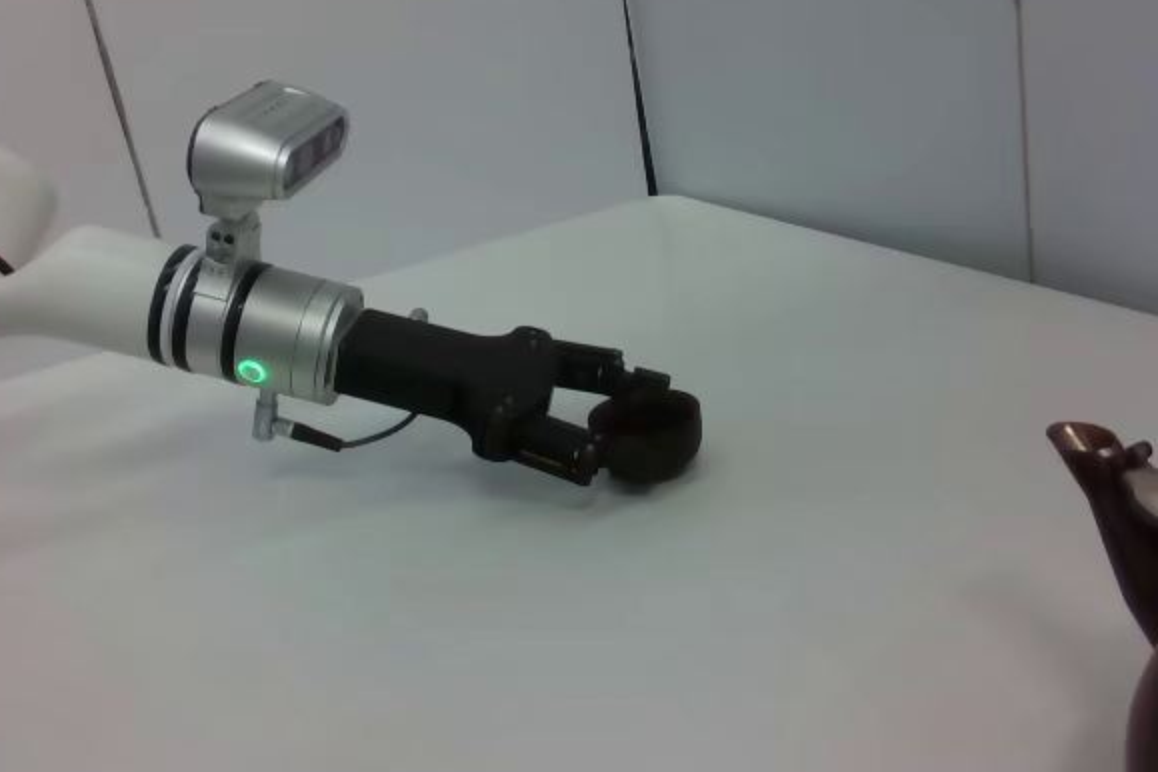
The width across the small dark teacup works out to 5 centimeters.
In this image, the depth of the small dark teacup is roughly 53 centimeters.
